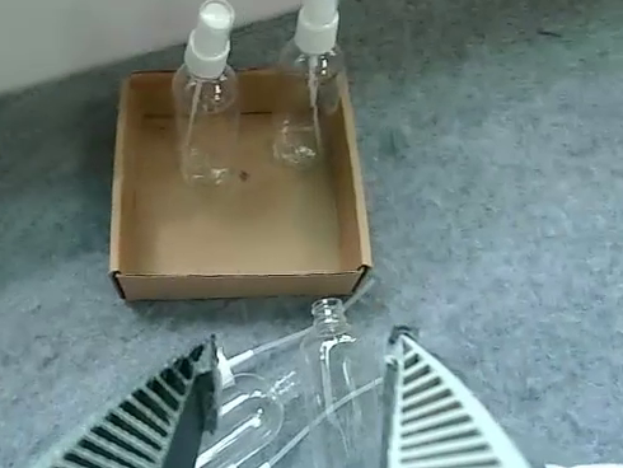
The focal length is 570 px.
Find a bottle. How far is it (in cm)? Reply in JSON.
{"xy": [205, 82], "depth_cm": 32.3}
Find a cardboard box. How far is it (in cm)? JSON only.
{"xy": [281, 233], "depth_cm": 39.2}
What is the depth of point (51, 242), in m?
0.391
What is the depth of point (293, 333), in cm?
36.3
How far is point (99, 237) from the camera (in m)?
0.392
